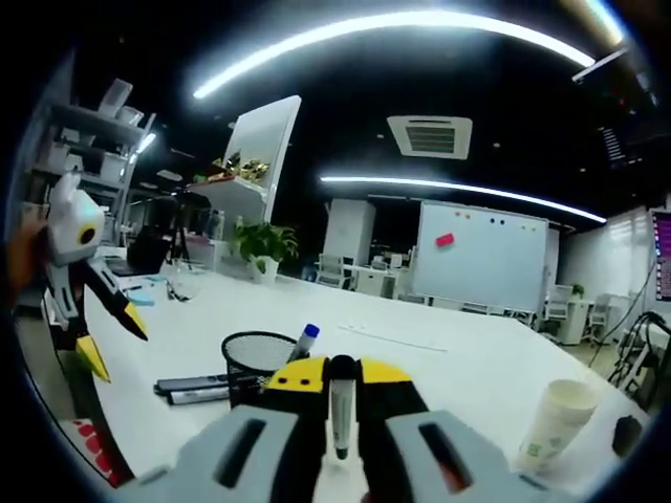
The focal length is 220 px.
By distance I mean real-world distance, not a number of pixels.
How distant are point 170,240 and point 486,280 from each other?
5.541ft

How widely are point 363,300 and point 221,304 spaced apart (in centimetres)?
65.9

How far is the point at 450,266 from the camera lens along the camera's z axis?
4.057 feet

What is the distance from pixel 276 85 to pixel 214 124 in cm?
154.3

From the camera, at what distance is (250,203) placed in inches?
54.73

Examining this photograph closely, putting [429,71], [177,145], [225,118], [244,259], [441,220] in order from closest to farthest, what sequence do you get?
[244,259] < [441,220] < [429,71] < [225,118] < [177,145]

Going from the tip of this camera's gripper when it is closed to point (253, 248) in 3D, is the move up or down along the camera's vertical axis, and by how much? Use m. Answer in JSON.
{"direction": "up", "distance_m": 0.071}

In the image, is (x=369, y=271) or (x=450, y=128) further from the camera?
(x=369, y=271)

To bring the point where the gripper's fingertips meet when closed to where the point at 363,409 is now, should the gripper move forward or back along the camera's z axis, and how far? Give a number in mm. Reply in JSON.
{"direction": "back", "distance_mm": 68}

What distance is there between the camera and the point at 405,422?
0.158 ft

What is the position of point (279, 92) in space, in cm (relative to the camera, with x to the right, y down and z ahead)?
(-80.2, -194.1, 208.6)

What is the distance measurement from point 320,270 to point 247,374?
3589 mm

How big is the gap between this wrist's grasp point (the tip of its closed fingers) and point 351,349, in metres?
0.359

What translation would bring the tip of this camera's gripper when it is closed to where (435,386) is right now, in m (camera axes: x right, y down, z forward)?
(0.145, 0.177, 0.180)

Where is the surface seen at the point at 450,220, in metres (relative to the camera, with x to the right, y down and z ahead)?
(0.653, -0.196, 1.259)

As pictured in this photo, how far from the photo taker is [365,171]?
4.103 metres

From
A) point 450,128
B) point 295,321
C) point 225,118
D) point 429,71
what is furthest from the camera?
point 225,118

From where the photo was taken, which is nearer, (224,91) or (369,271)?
(224,91)

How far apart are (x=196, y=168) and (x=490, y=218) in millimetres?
1790

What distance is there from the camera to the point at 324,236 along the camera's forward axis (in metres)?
6.305

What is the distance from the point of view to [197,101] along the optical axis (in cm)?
206.6

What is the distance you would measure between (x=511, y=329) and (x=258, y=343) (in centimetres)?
93.0

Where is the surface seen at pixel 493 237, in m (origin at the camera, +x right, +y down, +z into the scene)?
(0.901, -0.090, 1.129)

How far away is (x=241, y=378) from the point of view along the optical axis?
0.154 meters

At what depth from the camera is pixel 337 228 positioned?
20.229 ft

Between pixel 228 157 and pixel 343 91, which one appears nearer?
pixel 228 157

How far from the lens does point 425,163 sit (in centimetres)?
332.8
